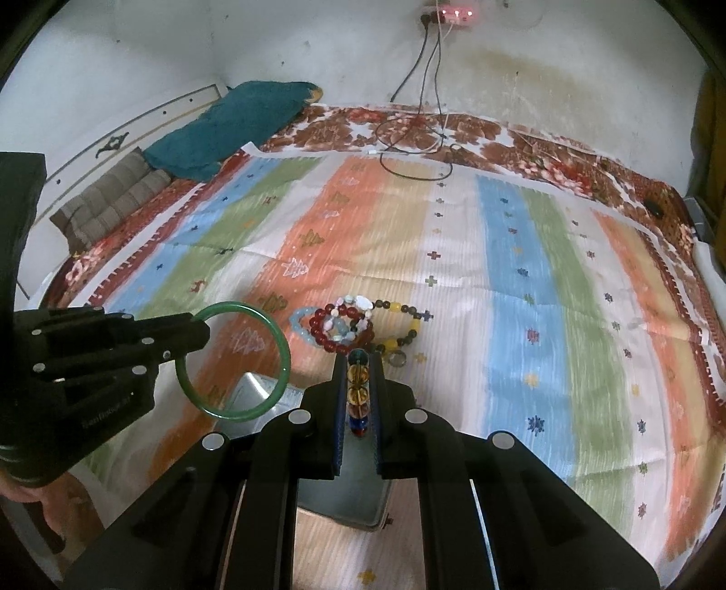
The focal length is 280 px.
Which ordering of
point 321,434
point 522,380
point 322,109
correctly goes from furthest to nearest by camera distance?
point 322,109, point 522,380, point 321,434

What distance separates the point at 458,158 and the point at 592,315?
0.527 meters

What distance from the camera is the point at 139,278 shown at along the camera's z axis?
1.260ft

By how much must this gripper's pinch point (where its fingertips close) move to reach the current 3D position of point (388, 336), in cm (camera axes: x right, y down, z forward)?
(2.9, 0.8, 18.1)

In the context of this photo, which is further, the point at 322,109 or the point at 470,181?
the point at 322,109

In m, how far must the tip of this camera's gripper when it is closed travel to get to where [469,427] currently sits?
0.170

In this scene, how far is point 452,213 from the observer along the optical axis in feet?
1.543

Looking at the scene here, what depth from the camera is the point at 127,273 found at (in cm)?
39.3

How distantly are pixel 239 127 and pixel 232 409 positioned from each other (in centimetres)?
82.9

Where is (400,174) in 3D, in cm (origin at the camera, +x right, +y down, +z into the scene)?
(8.5, -27.1, 56.9)

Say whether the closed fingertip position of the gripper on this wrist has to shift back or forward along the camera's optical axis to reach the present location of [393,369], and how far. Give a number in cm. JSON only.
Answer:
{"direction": "forward", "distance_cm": 15.5}

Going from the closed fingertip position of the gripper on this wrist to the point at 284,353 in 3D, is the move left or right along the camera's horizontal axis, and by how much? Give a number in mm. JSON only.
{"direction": "left", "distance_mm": 47}

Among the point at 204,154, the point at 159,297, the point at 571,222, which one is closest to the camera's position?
the point at 159,297

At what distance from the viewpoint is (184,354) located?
0.127 meters

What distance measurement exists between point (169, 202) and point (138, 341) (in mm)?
659

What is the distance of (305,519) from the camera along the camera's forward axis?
17.8 cm

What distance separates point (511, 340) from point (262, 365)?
28.5cm

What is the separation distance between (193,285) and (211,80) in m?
1.091

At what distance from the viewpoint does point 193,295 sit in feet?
1.160

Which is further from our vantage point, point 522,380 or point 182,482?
point 522,380

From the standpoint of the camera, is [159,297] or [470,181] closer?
[159,297]

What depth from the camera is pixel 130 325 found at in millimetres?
114

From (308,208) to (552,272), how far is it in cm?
43.3

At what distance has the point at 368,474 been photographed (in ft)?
0.682

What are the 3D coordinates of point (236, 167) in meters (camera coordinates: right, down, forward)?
(-0.339, -0.351, 0.645)

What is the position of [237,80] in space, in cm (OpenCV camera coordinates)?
(-54.7, -94.9, 85.5)

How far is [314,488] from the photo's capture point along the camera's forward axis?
200mm
